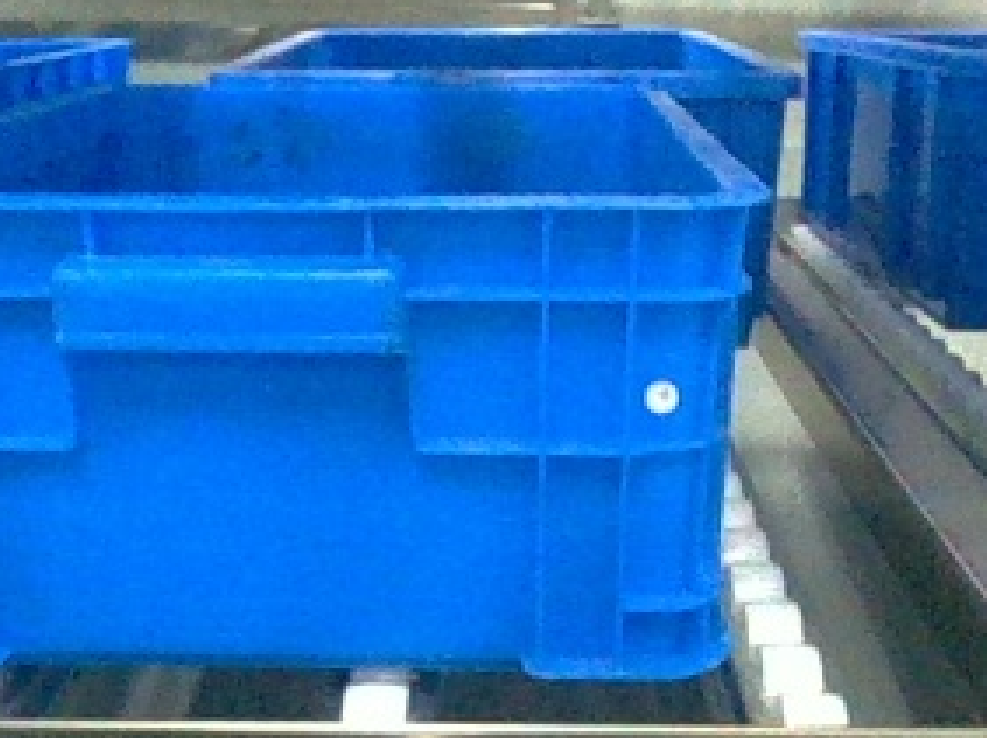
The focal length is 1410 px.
width check, the handle vs 7 cm: is it wider
Reply YES or NO. NO.
how long is the handle
I need it in cm. Tell me briefly. Approximately 10.1 cm.
